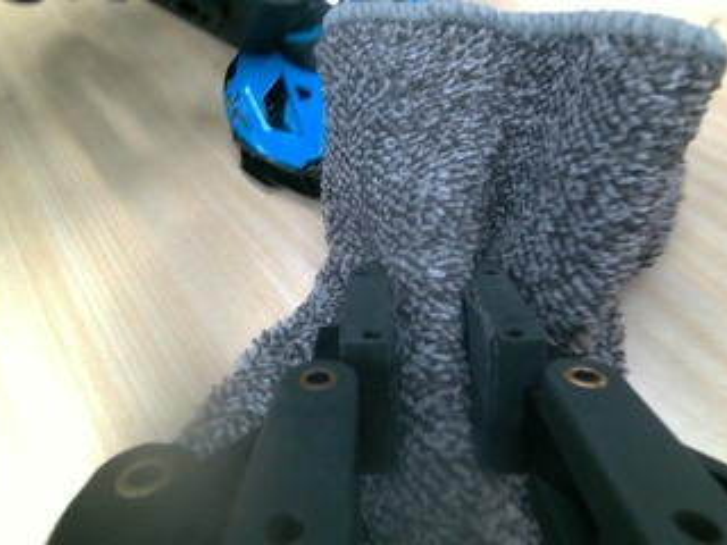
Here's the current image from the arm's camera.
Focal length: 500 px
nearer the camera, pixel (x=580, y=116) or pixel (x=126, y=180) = pixel (x=580, y=116)
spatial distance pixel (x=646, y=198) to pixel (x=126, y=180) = 167 mm
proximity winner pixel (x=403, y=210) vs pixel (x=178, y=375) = pixel (x=403, y=210)
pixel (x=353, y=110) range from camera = 90 mm
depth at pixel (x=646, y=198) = 76 mm
